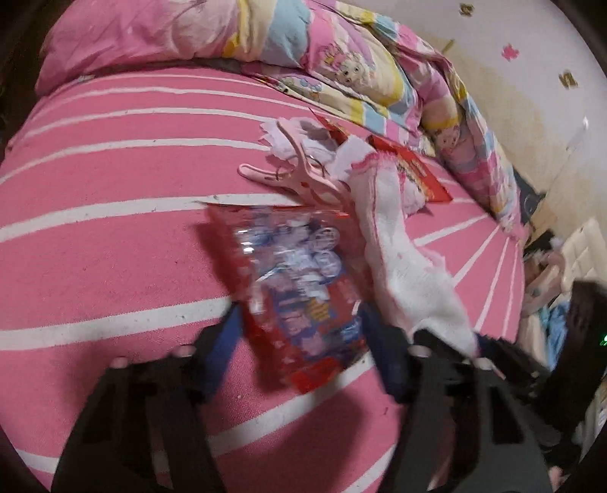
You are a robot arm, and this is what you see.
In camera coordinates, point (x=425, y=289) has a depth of 5.5 inches.
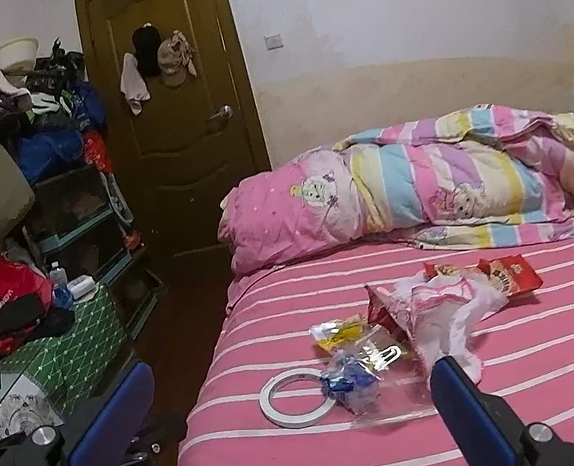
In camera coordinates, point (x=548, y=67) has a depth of 59.5 inches.
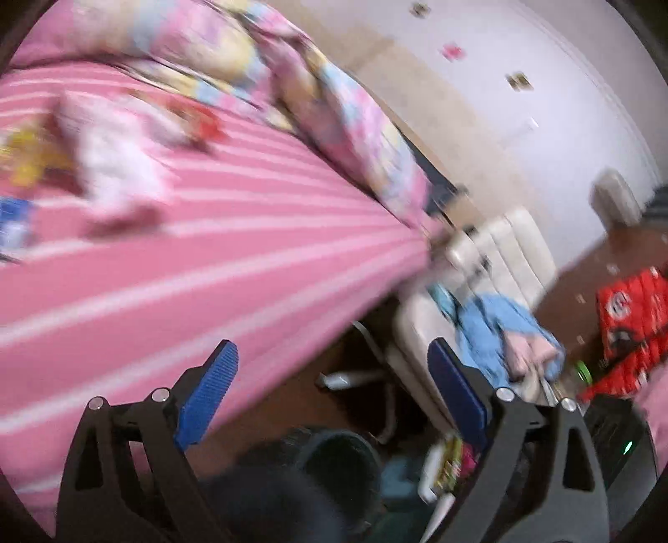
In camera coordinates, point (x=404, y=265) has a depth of 31.8 inches.
